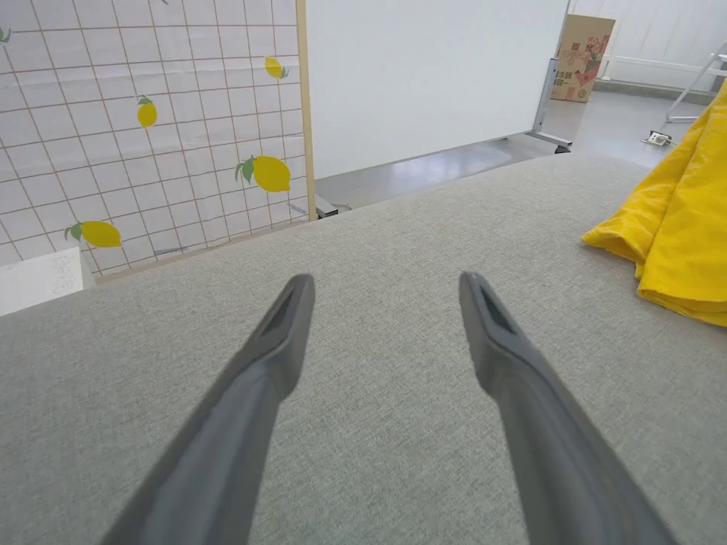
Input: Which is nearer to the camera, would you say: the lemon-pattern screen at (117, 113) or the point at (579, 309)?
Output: The nearer one is the point at (579, 309).
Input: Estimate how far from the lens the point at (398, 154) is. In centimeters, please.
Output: Close to 119.9cm.
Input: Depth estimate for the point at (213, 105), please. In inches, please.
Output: Roughly 26.0in.
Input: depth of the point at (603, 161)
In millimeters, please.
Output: I'd say 512mm.
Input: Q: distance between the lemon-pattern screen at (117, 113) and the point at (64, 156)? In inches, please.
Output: ~4.1in
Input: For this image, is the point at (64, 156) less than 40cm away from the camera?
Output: No
